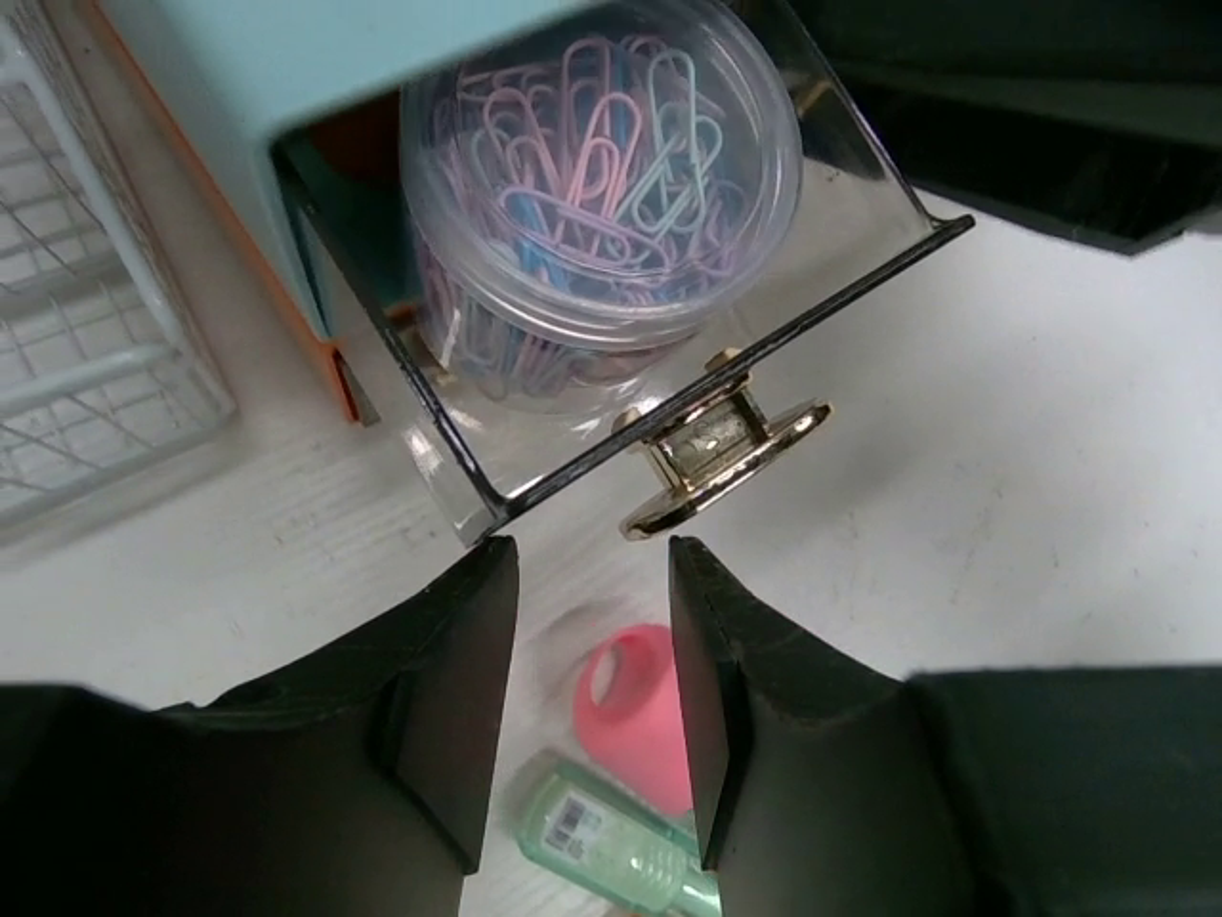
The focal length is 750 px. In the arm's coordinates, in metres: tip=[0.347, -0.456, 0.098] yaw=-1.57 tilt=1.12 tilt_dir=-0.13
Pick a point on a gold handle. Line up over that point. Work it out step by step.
Gold handle: pixel (726, 449)
Spot straight below the gripper: (526, 578)
Offset right in the picture ≈ 0.016 m
Offset up in the picture ≈ 0.014 m
Picture right, in the arm's axes = (cos(yaw), sin(yaw)) = (cos(-1.57), sin(-1.57)) = (0.001, -1.000)
Picture up, in the arm's axes = (-sin(yaw), cos(yaw)) = (1.000, 0.001)
Move = offset right × picture right + offset up × picture up = 0.016 × (0.001, -1.000) + 0.014 × (1.000, 0.001) = (0.014, -0.016) m
Goal = tip + move = (0.347, -0.456) + (0.014, -0.016) = (0.361, -0.472) m
Length of the move = √(0.014² + (-0.016)²) = 0.021 m
Lined up before the move (within 0.02 m)? 0.021 ≥ 0.02, so no
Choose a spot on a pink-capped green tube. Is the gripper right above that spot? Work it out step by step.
Pink-capped green tube: pixel (650, 717)
Spot straight below the gripper: (526, 578)
Offset right in the picture ≈ 0.026 m
Offset up in the picture ≈ -0.037 m
Picture right, in the arm's axes = (cos(yaw), sin(yaw)) = (cos(-1.57), sin(-1.57)) = (0.001, -1.000)
Picture up, in the arm's axes = (-sin(yaw), cos(yaw)) = (1.000, 0.001)
Move = offset right × picture right + offset up × picture up = 0.026 × (0.001, -1.000) + (-0.037) × (1.000, 0.001) = (-0.037, -0.026) m
Goal = tip + move = (0.347, -0.456) + (-0.037, -0.026) = (0.310, -0.482) m
Length of the move = √((-0.037)² + (-0.026)²) = 0.045 m
Lined up (within 0.02 m)? 0.045 ≥ 0.02, so no
